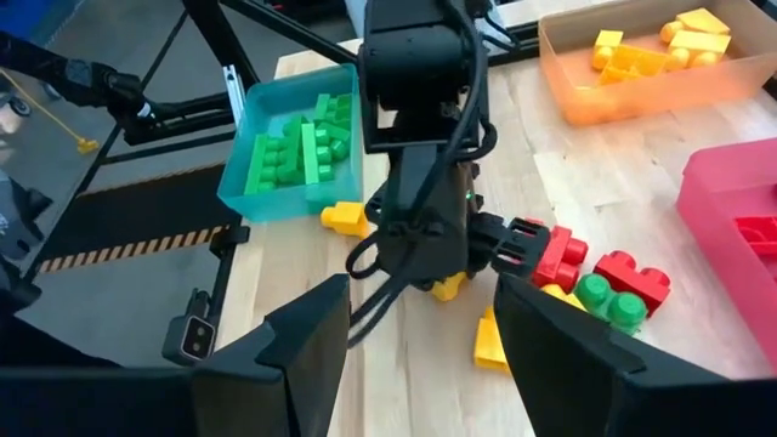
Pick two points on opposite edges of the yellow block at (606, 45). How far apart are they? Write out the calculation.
Actual size ≈ 6.1 cm
Edges: (596, 68), (613, 30)
Size in the image = √((613 − 596)² + (68 − 30)²) = 42 px
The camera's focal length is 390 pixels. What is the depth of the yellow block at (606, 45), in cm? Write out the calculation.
Depth = focal length × actual size / size in the image = 390 × 6.1 / 42 = 56.6 cm
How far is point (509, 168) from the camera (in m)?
0.52
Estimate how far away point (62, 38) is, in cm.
360.3
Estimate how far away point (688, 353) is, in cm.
35.1
